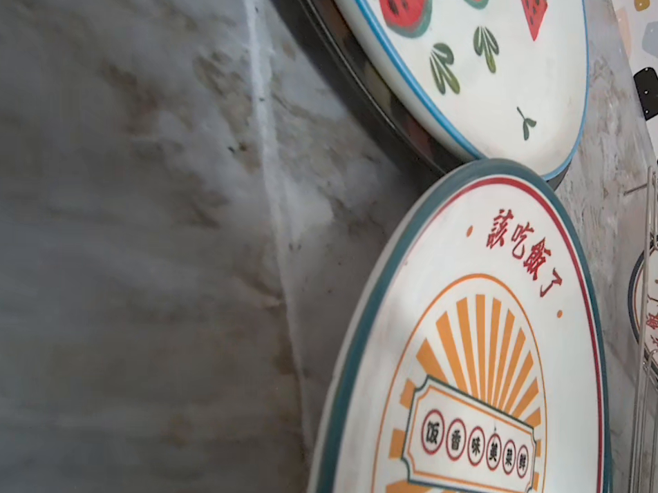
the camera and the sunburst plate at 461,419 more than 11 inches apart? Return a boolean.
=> false
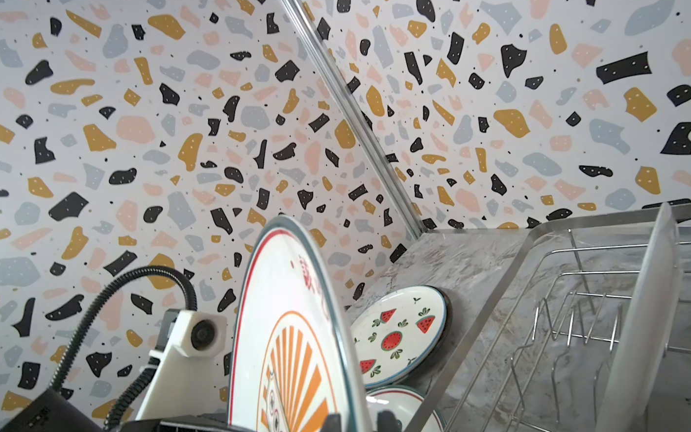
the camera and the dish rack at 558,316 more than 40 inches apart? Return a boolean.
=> false
